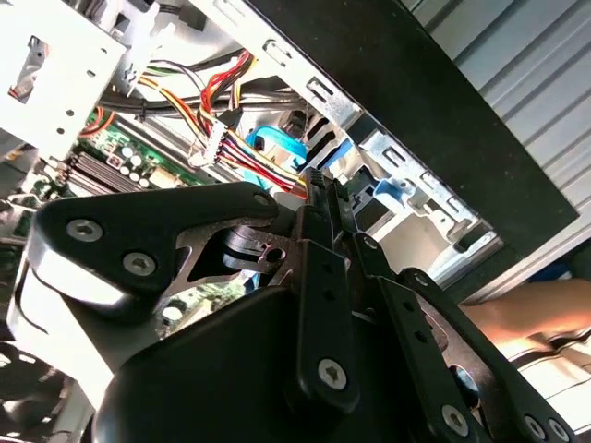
<question>Distance of the surface at (183, 288) from the lens?</question>
<answer>9.7 cm</answer>
<question>Please tell me the depth of the surface at (532, 21) as seen from the camera.</question>
<answer>29.8 cm</answer>
<question>Estimate depth: the surface at (308, 143).</question>
<answer>26.7 cm</answer>
<question>Say whether the surface at (488, 47) is located less than 40 cm from the camera that shot this. Yes or no?</question>
<answer>yes</answer>
